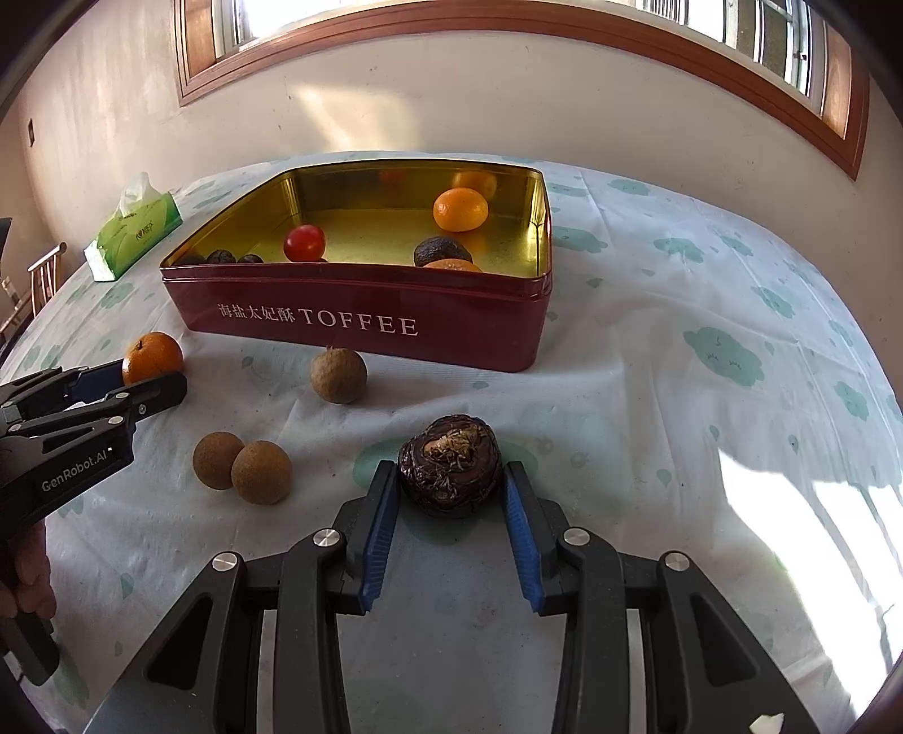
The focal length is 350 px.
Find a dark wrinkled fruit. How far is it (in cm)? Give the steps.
Location: (450, 467)
Edges: (410, 498), (495, 437)
Span in the image = sqrt((495 - 410)^2 + (498 - 437)^2) = 105 px
Actual span: about 3.5 cm
Distance from the camera = focal length * actual span / span in the image = 350 * 3.5 / 105 = 11.7 cm
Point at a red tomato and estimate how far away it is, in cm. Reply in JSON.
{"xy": [305, 243], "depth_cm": 21.0}
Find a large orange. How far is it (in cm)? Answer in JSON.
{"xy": [459, 210], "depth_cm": 23.2}
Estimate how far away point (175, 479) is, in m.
0.122
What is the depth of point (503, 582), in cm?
10.3
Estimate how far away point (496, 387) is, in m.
0.156
